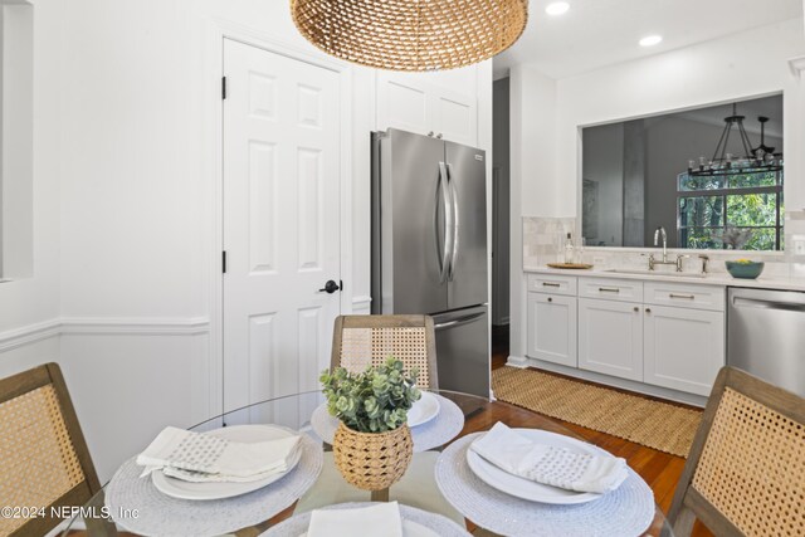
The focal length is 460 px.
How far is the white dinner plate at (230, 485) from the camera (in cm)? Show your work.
Edges: (151, 482), (301, 444)
True size: about 29.2 cm
Size in pixels = sqrt((301 - 151)^2 + (482 - 444)^2) = 155 px
Distance = focal length * true size / size in pixels = 460 * 29.2 / 155 = 86.7 cm
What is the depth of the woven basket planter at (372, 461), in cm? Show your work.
Edges: (332, 454), (413, 454)
True size: about 14.6 cm
Size in pixels = 413 - 332 = 81 px
Distance = focal length * true size / size in pixels = 460 * 14.6 / 81 = 82.9 cm
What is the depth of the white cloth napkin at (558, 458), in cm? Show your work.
Edges: (475, 440), (621, 482)
True size: about 30.5 cm
Size in pixels = sqrt((621 - 475)^2 + (482 - 440)^2) = 152 px
Distance = focal length * true size / size in pixels = 460 * 30.5 / 152 = 92.3 cm
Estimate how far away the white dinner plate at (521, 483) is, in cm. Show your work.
Edges: (466, 450), (600, 496)
True size: about 26.8 cm
Size in pixels = sqrt((600 - 466)^2 + (496 - 450)^2) = 142 px
Distance = focal length * true size / size in pixels = 460 * 26.8 / 142 = 86.8 cm
